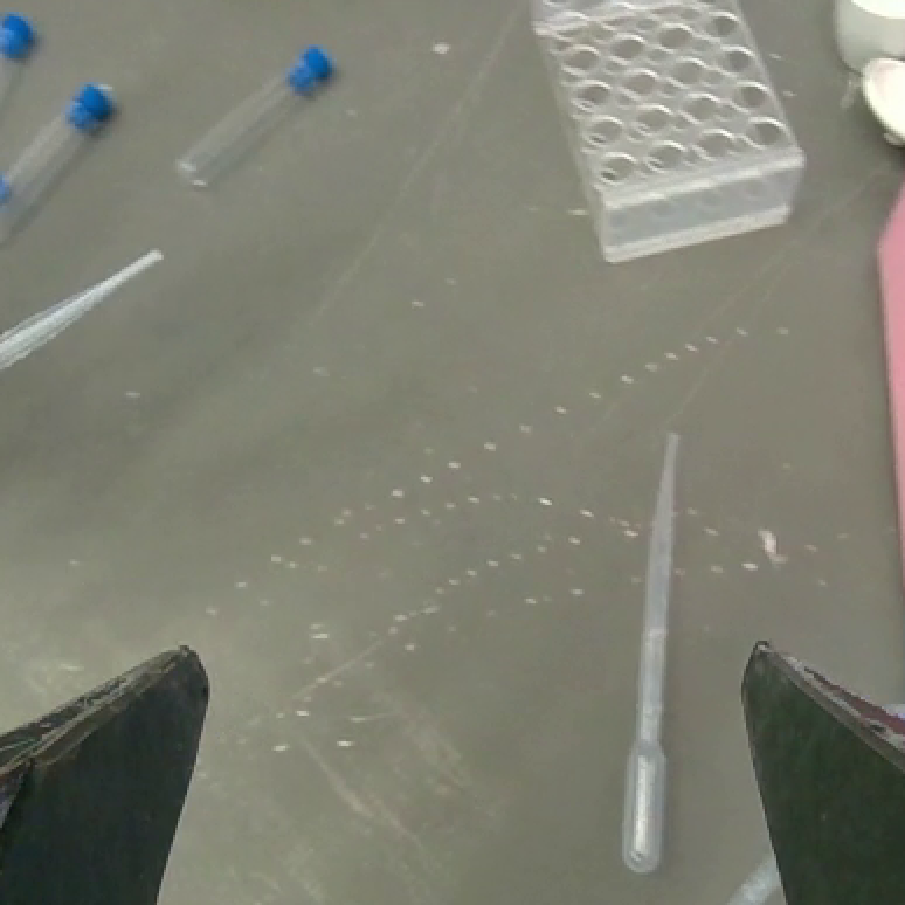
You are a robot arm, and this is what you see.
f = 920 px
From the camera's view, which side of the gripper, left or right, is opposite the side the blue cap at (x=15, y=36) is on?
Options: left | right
right
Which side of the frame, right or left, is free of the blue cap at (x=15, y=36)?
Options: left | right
right
